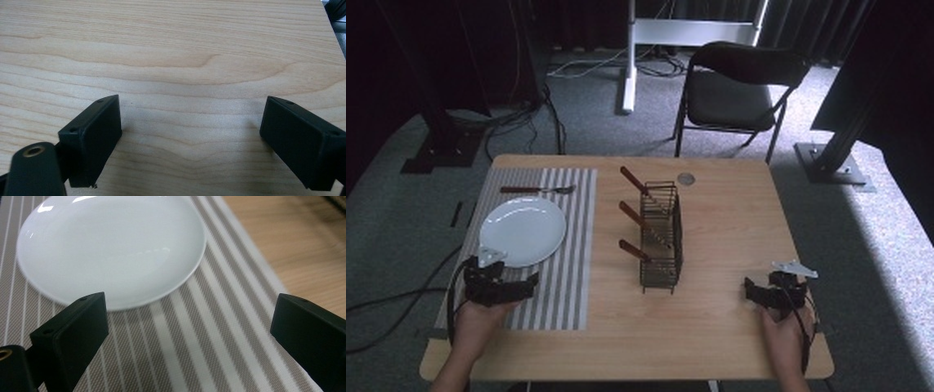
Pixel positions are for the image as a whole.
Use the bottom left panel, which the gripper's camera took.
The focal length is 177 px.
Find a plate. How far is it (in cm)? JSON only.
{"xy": [110, 245], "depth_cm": 20.7}
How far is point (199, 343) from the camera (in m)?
0.162
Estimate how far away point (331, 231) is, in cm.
25.1
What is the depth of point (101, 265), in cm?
19.3
